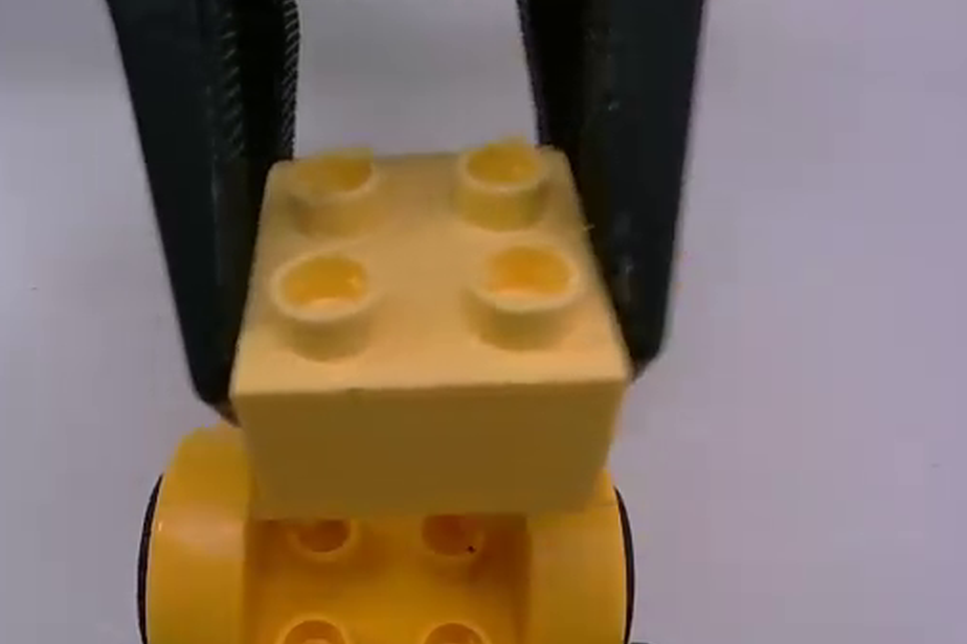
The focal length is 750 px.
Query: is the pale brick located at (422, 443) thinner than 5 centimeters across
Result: Yep.
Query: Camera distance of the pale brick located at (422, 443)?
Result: 6.7 centimeters.
